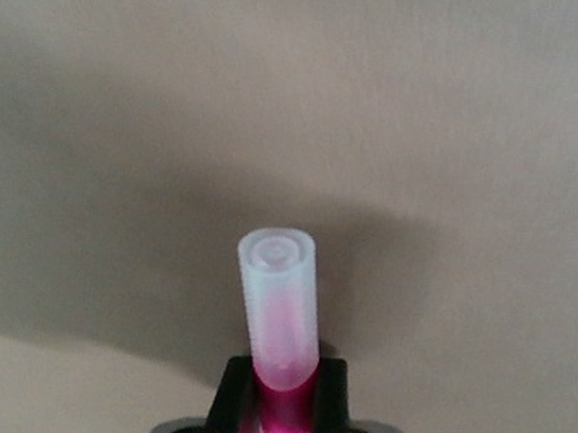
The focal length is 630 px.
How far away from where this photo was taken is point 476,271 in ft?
0.450

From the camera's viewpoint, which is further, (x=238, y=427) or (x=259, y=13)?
(x=238, y=427)

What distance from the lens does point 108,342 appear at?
16.3 centimetres

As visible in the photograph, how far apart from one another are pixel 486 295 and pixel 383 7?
0.232 ft

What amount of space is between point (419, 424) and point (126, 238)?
0.092 m

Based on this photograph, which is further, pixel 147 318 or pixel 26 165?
pixel 147 318

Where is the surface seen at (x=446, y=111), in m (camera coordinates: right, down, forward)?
(0.030, -0.020, 0.115)

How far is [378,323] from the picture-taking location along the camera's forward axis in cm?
15.0

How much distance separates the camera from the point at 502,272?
0.449ft

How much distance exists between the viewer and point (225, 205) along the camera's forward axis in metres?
0.134

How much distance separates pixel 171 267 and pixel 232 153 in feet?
0.114

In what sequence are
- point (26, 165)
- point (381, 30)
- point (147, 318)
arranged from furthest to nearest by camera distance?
point (147, 318) → point (26, 165) → point (381, 30)

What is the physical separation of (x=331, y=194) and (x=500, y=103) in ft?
0.124

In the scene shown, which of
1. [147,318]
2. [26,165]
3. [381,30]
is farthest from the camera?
[147,318]

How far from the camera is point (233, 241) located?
14.0 cm

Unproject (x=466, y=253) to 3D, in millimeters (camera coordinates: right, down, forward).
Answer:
(38, 8, 135)

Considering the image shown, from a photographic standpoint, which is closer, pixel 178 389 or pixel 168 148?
pixel 168 148

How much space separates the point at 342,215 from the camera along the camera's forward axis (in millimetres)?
132

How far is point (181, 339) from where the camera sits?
0.524 ft

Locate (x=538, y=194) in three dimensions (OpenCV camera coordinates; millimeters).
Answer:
(50, -4, 124)

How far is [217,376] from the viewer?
16.7cm

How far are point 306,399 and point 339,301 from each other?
0.025 meters
